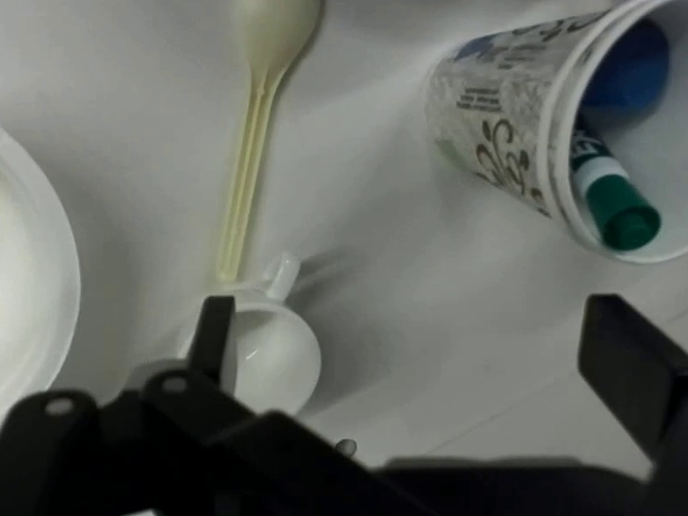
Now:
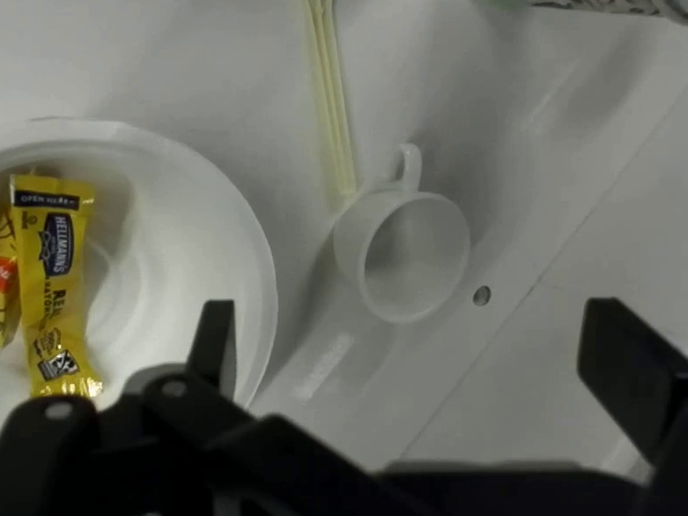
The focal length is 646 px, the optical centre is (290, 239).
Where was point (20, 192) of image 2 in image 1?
out of view
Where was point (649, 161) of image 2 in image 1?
[574, 387]
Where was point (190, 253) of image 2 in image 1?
[27, 264]
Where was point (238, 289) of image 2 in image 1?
[42, 317]
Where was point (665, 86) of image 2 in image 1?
hidden
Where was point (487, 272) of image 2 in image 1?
[355, 425]
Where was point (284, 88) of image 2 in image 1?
[195, 150]
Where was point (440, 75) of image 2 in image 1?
[368, 205]
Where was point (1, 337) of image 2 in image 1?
out of view
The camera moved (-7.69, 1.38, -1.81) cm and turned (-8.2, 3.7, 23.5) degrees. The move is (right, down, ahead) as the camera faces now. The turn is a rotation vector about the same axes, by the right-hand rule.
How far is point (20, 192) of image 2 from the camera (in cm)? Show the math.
Same point in image 1: out of view, so can't triangulate
Estimated depth ~ 23.1 cm
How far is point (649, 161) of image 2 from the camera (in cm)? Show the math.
Same point in image 1: (574, 387)
Lens distortion: small
Without the rotation = (574, 387) rotated by (8.2, -3.7, -23.5) degrees = (540, 180)
Disparity in x = 540 - 649 = -109 px
Pixels from centre = 540 - 290 = 250 px
Depth = (focal length * move right - pixels from centre * move ahead) / disparity = (646 * (-7.69) - 250 * (-1.81)) / (-109) = (-4967.74 - (-452.5)) / (-109) = -4515.24 / (-109) = 41.4 cm
